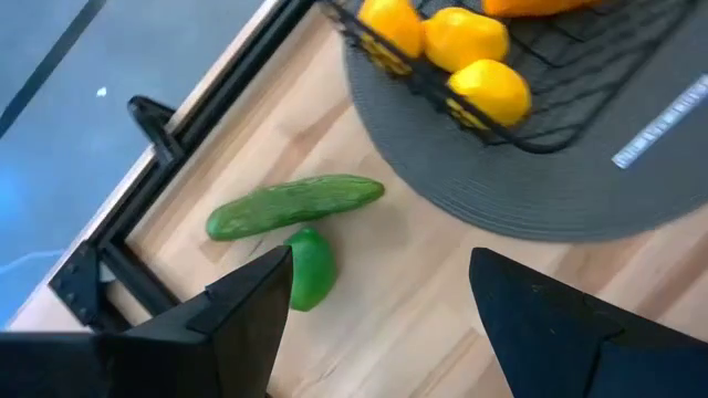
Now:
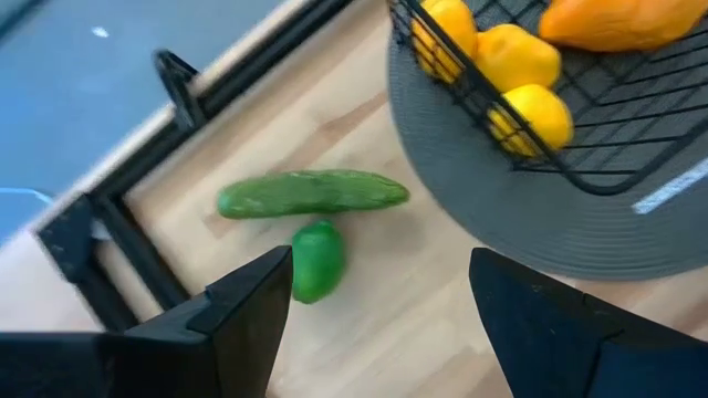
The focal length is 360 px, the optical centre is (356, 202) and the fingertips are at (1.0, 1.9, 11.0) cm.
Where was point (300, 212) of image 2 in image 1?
[284, 224]
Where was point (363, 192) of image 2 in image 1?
[339, 194]
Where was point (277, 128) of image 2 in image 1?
[252, 149]
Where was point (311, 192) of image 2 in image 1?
[290, 203]
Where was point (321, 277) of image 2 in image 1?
[313, 284]
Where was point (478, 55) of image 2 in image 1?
[426, 43]
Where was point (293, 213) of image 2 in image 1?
[278, 226]
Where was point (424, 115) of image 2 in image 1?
[388, 110]
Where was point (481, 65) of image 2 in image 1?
[430, 51]
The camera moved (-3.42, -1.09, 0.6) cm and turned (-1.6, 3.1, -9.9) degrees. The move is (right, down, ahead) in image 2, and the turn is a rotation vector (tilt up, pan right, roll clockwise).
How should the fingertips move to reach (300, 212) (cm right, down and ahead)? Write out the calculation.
Same point in image 1: (284, 224)
Lens distortion: small
Without the rotation = (284, 224) rotated by (1.6, -3.1, 9.9) degrees = (262, 200)
Parallax in x = 262 - 300 = -38 px
Pixels from centre = 262 - 356 = -94 px
Depth = (focal length * move right - pixels from centre * move ahead) / parallax = (360 * (-3.42) - (-94) * 0.6) / (-38) = (-1231.2 - (-56.4)) / (-38) = -1174.8 / (-38) = 30.9 cm
Right of the camera = (x - centre x) * depth / focal length = (300 - 356) * 30.9 / 360 = -4.8 cm
Down from the camera = (y - centre y) * depth / focal length = (212 - 202) * 30.9 / 360 = 0.9 cm
From the fingertips = (right, down, depth) - fingertips = (-4.8, 0.9, 30.9) - (1.0, 1.9, 11.0) = (-5.8, -1.0, 19.9) cm
Is that point where the fingertips would close? no
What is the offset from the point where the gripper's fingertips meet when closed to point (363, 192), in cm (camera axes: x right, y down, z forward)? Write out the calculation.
Same point in image 1: (339, 194)
Lens distortion: small
Without the rotation = (339, 194) rotated by (1.6, -3.1, 9.9) degrees = (322, 179)
Parallax in x = 322 - 363 = -41 px
Pixels from centre = 322 - 356 = -34 px
Depth = (focal length * move right - pixels from centre * move ahead) / parallax = (360 * (-3.42) - (-34) * 0.6) / (-41) = (-1231.2 - (-20.4)) / (-41) = -1210.8 / (-41) = 29.5 cm
Right of the camera = (x - centre x) * depth / focal length = (363 - 356) * 29.5 / 360 = 0.6 cm
Down from the camera = (y - centre y) * depth / focal length = (192 - 202) * 29.5 / 360 = -0.8 cm
From the fingertips = (right, down, depth) - fingertips = (0.6, -0.8, 29.5) - (1.0, 1.9, 11.0) = (-0.4, -2.7, 18.5) cm
Is that point where the fingertips would close? no
